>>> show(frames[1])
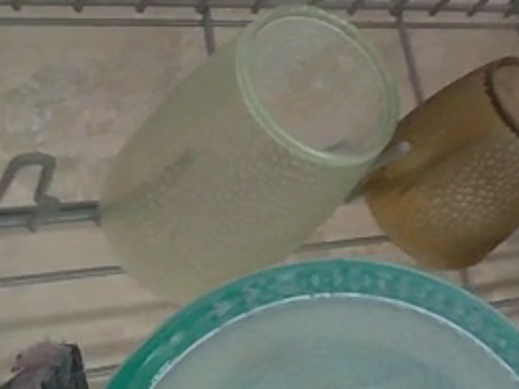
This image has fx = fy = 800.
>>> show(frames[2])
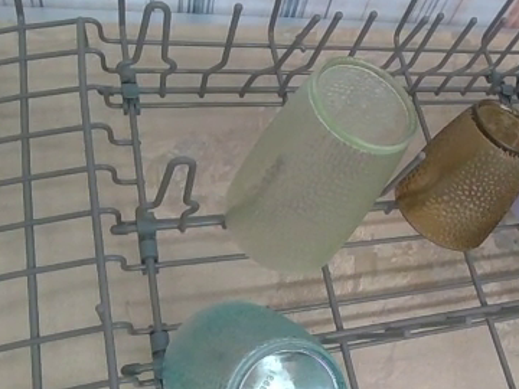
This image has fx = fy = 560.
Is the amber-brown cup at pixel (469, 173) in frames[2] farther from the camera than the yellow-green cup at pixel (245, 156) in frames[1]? Yep
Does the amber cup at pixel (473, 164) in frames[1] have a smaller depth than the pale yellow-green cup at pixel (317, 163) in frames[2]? Nope
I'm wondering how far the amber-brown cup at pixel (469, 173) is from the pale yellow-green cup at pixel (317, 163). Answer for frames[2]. 4.3 inches
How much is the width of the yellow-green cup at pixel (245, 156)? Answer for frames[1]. 2.7 inches
